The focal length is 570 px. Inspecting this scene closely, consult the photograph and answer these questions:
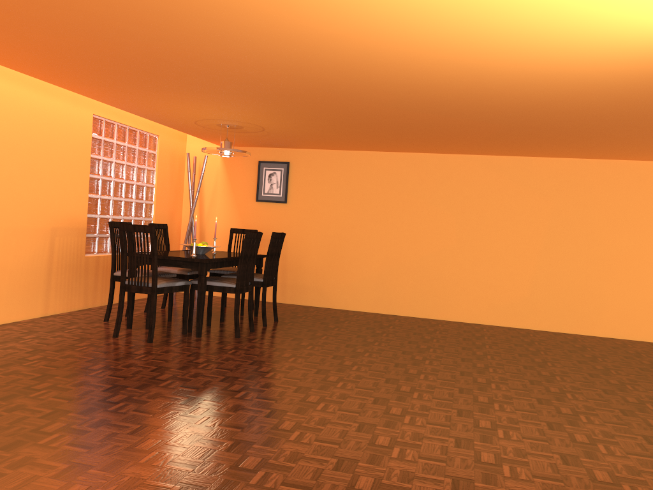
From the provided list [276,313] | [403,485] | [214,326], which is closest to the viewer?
[403,485]

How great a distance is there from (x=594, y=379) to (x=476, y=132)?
6.70 feet

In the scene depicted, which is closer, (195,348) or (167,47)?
(167,47)

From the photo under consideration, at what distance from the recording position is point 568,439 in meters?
2.53

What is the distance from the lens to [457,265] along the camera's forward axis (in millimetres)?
5811

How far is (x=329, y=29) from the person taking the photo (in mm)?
2416

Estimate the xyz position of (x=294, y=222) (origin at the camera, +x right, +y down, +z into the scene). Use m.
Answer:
(-0.36, -0.25, 6.24)

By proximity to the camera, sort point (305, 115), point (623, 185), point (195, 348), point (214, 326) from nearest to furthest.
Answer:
point (195, 348), point (305, 115), point (214, 326), point (623, 185)

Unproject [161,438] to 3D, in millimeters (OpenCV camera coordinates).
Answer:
(-647, 757, 2212)

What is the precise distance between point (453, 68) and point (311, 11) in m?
0.94

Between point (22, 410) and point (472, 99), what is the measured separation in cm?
291

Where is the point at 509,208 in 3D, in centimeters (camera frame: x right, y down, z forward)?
(184, -36, 568)

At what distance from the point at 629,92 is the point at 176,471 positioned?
115 inches

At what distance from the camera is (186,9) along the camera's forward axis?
231 centimetres

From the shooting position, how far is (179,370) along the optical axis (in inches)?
127

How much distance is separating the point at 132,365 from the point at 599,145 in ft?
13.1

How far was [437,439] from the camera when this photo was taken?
241 centimetres

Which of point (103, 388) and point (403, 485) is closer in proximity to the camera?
point (403, 485)

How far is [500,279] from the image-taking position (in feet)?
18.7

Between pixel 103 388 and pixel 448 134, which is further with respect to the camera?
pixel 448 134

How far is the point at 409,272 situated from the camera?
5.93 m

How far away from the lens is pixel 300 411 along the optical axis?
265cm

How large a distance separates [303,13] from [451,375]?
2335mm
